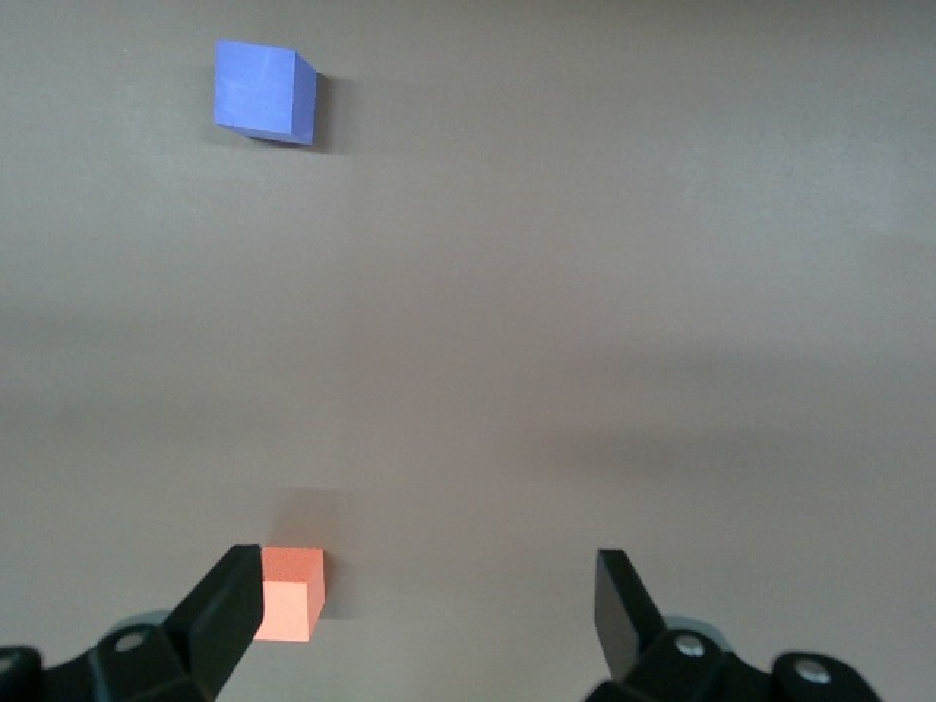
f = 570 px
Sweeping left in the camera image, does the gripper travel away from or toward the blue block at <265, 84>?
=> toward
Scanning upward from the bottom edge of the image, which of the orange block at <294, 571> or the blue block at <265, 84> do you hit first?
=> the orange block
